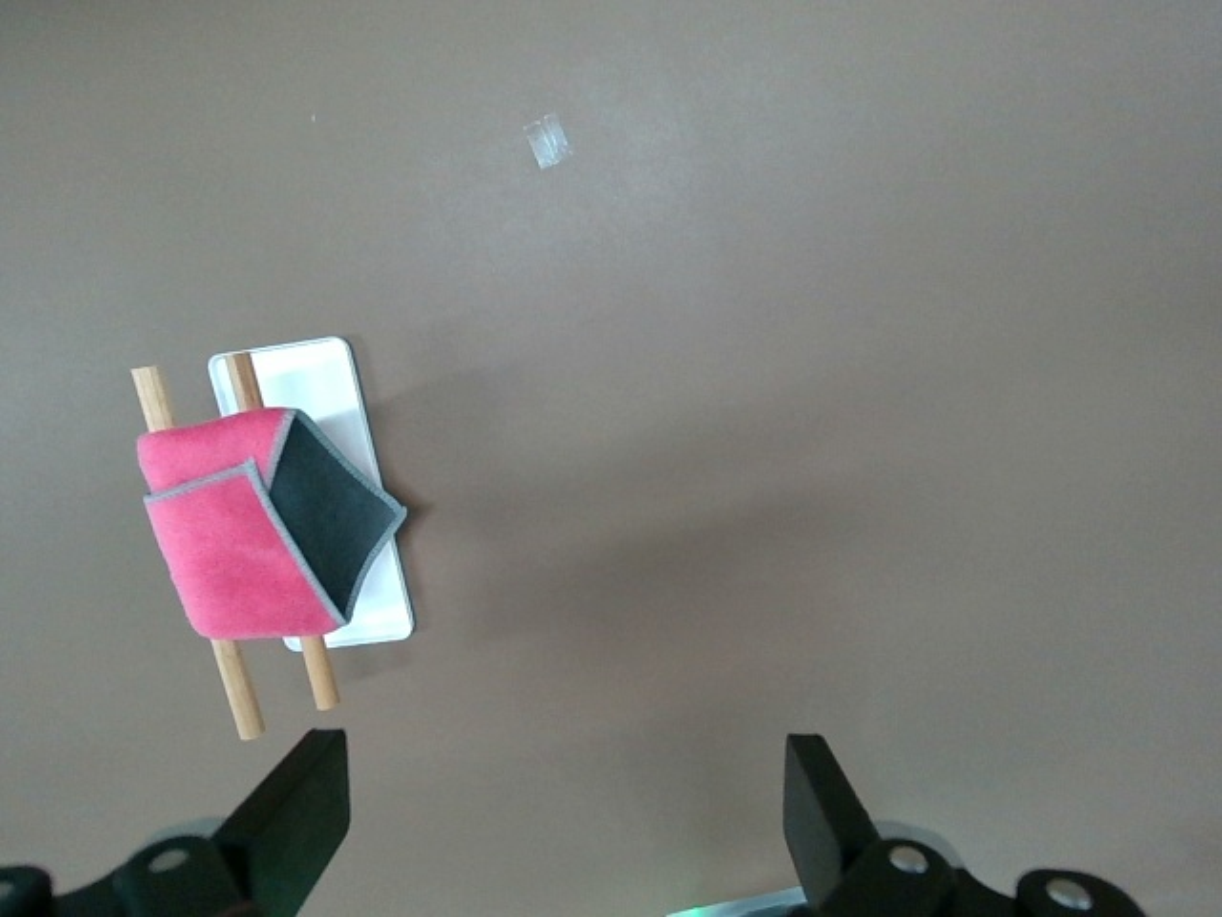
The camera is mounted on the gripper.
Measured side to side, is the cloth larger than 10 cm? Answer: yes
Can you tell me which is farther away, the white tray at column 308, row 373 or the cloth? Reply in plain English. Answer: The white tray is the farther one.
